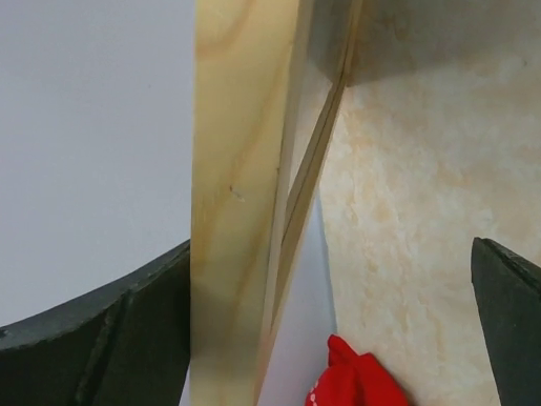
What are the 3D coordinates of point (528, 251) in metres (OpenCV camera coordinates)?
(0.215, 0.041, 0.350)

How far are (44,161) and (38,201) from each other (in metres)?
0.040

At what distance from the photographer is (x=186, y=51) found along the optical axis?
55.0 centimetres

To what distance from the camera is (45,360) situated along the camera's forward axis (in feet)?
0.245

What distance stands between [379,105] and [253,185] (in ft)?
1.336

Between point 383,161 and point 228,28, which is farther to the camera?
point 383,161

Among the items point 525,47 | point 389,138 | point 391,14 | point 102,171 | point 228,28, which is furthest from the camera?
point 102,171

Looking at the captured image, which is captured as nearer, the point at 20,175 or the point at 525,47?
the point at 525,47

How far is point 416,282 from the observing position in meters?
0.475

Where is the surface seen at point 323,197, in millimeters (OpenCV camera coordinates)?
(71, -8, 602)

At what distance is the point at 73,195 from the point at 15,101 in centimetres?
10.3

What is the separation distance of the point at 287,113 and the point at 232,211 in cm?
2.7

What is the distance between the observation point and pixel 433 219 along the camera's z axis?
0.437 meters

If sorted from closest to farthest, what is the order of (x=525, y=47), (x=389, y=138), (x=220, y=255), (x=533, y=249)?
(x=220, y=255) → (x=525, y=47) → (x=533, y=249) → (x=389, y=138)

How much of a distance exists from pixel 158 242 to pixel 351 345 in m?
0.282

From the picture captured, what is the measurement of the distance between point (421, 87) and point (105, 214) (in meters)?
0.357

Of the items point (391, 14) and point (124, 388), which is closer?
point (124, 388)

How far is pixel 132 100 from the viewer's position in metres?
0.527

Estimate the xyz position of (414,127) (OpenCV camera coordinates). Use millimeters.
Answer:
(145, -76, 439)

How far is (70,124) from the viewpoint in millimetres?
501

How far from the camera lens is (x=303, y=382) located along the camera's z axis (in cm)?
64.0

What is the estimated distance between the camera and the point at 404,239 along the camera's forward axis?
1.571ft

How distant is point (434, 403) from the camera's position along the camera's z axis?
0.481 metres
